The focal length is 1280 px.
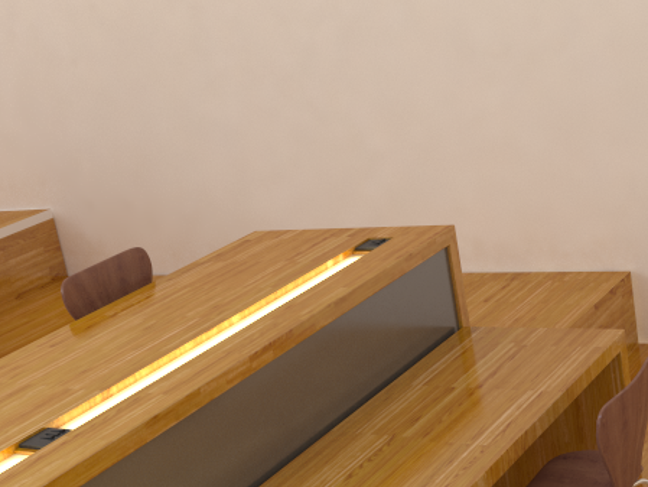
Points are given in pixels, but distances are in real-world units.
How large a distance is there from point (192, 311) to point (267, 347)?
0.46 meters

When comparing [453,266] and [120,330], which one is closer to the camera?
[120,330]

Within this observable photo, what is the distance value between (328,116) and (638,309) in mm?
1610

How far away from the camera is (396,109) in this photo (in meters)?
5.54

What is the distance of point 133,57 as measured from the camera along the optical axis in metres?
6.23

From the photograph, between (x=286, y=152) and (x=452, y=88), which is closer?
(x=452, y=88)

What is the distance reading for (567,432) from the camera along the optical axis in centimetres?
380

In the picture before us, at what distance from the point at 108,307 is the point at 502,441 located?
4.17ft

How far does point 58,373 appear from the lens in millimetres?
3161

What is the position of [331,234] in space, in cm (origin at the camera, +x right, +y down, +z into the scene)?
(2, -3, 407)

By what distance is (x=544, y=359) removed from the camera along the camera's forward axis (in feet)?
11.6

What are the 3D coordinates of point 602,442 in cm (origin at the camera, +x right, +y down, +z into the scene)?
(64, 46, 292)

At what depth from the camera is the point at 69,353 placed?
331 cm

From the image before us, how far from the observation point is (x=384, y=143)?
18.5 feet

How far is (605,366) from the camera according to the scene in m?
3.53

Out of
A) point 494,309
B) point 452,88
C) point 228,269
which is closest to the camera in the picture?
point 228,269

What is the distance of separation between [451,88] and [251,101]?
1029 millimetres

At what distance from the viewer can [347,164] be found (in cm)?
576

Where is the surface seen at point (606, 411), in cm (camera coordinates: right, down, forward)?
(65, 39, 292)

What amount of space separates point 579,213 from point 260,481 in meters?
2.56

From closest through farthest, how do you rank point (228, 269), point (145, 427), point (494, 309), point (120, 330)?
point (145, 427) → point (120, 330) → point (228, 269) → point (494, 309)

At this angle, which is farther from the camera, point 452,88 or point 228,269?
point 452,88

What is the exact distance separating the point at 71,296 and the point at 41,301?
2.82 metres
